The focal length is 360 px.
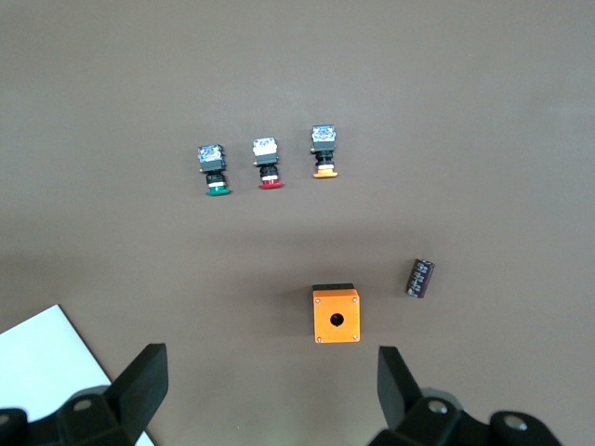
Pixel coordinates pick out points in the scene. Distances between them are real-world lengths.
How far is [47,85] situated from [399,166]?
0.584m

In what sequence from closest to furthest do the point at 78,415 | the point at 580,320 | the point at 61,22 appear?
the point at 78,415 < the point at 61,22 < the point at 580,320

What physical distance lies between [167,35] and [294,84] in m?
0.211

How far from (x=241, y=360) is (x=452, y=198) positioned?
0.466 metres

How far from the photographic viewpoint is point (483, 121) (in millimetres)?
579

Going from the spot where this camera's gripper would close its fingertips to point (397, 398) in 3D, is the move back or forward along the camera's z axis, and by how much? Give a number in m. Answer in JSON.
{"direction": "back", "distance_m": 0.045}

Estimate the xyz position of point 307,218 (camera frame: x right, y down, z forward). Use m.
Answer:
(0.012, -0.009, 0.608)

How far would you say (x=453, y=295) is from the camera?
0.629 meters

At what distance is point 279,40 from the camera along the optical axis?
56.0 cm

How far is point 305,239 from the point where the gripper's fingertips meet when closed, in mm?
452

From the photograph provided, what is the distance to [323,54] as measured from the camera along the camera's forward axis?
0.563m

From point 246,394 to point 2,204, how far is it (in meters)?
0.540

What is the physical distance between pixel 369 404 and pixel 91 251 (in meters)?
0.571

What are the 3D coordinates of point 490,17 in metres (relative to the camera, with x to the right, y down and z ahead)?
(0.295, -0.322, 0.552)

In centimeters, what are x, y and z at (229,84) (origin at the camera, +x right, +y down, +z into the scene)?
(-11.3, -22.4, 57.2)

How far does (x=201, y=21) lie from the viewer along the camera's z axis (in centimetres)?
55.6

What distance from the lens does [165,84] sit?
572mm

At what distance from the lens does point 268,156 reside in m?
0.562

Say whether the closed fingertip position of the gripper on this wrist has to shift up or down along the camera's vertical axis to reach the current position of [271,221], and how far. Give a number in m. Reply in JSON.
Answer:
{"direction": "up", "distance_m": 0.065}

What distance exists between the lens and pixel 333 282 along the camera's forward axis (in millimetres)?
626

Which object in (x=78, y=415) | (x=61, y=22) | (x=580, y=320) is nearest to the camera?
(x=78, y=415)

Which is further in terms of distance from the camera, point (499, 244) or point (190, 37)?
point (499, 244)

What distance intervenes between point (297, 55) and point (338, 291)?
0.384m

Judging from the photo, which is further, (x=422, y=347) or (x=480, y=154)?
(x=422, y=347)

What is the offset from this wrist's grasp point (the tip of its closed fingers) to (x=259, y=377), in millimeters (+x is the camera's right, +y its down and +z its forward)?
(-63, 222, 493)

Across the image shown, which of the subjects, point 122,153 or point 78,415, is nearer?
point 78,415

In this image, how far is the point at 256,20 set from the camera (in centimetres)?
55.5
